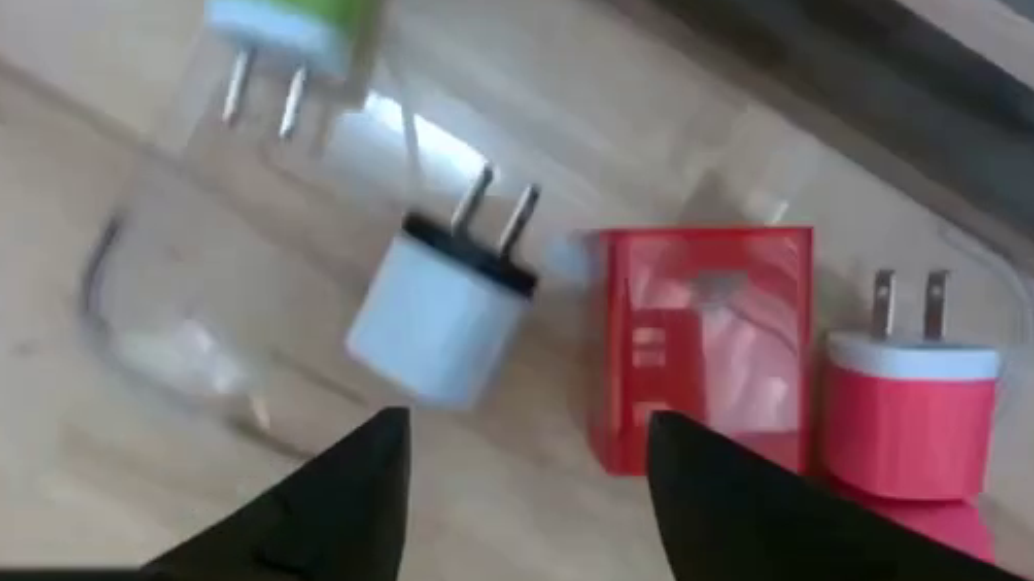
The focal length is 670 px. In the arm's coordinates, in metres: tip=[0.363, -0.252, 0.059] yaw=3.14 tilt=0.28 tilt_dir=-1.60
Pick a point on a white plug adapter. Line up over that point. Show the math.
White plug adapter: at (450, 310)
Where the gripper would land: (509, 376)
Error right in the picture ≈ -0.014 m
Error up in the picture ≈ 0.019 m
Picture right, in the arm's axes = (cos(yaw), sin(yaw)) = (cos(3.14), sin(3.14)) = (-1.000, 0.002)
Picture up, in the arm's axes = (-sin(yaw), cos(yaw)) = (-0.002, -1.000)
Move = error right · picture right + error up · picture up = -0.014 · (-1.000, 0.002) + 0.019 · (-0.002, -1.000) = (0.014, -0.019) m
Target = tip + move = (0.363, -0.252) + (0.014, -0.019) = (0.377, -0.271) m
Length of the move = √(0.014² + (-0.019)²) = 0.024 m
Lined up before moving (within 0.02 m)? 0.024 ≥ 0.02, so no
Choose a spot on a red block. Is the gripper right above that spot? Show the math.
Red block: at (703, 351)
Where the gripper would land: (509, 376)
Error right in the picture ≈ 0.040 m
Error up in the picture ≈ 0.010 m
Picture right, in the arm's axes = (cos(yaw), sin(yaw)) = (cos(3.14), sin(3.14)) = (-1.000, 0.002)
Picture up, in the arm's axes = (-sin(yaw), cos(yaw)) = (-0.002, -1.000)
Move = error right · picture right + error up · picture up = 0.040 · (-1.000, 0.002) + 0.010 · (-0.002, -1.000) = (-0.040, -0.010) m
Target = tip + move = (0.363, -0.252) + (-0.040, -0.010) = (0.323, -0.262) m
Length of the move = √((-0.040)² + (-0.010)²) = 0.041 m
Lined up (within 0.02 m)? 0.041 ≥ 0.02, so no
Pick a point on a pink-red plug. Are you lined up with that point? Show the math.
Pink-red plug: at (932, 394)
Where the gripper would land: (509, 376)
Error right in the picture ≈ 0.087 m
Error up in the picture ≈ 0.001 m
Picture right, in the arm's axes = (cos(yaw), sin(yaw)) = (cos(3.14), sin(3.14)) = (-1.000, 0.002)
Picture up, in the arm's axes = (-sin(yaw), cos(yaw)) = (-0.002, -1.000)
Move = error right · picture right + error up · picture up = 0.087 · (-1.000, 0.002) + 0.001 · (-0.002, -1.000) = (-0.087, -0.001) m
Target = tip + move = (0.363, -0.252) + (-0.087, -0.001) = (0.276, -0.253) m
Length of the move = √((-0.087)² + (-0.001)²) = 0.087 m
Lined up (within 0.02 m)? 0.087 ≥ 0.02, so no
